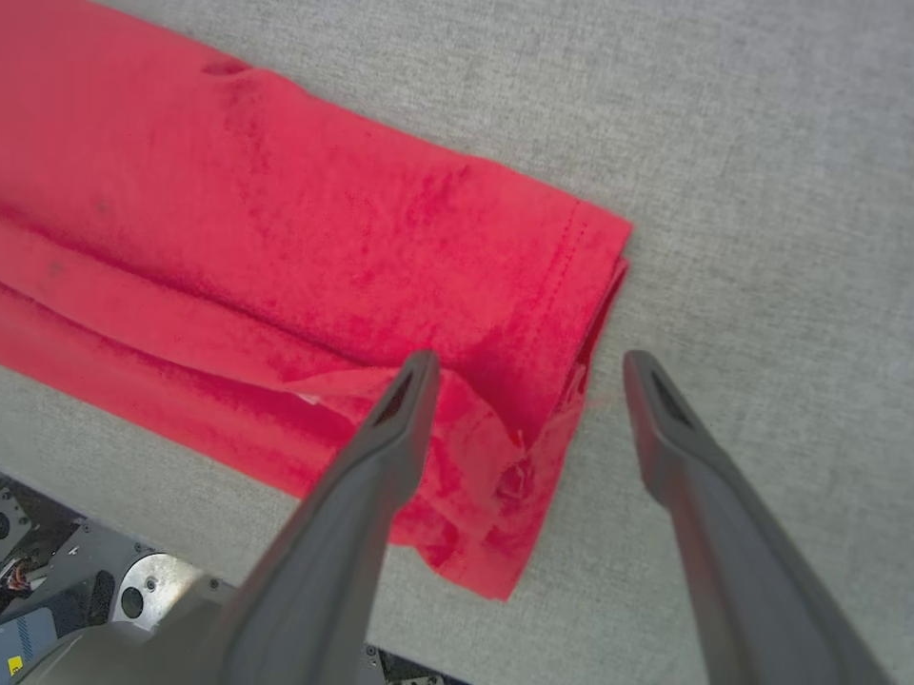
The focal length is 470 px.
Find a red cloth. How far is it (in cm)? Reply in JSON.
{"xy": [298, 220], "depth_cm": 14.5}
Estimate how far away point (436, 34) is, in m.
0.147
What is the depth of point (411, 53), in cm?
14.8
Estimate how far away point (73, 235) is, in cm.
15.6
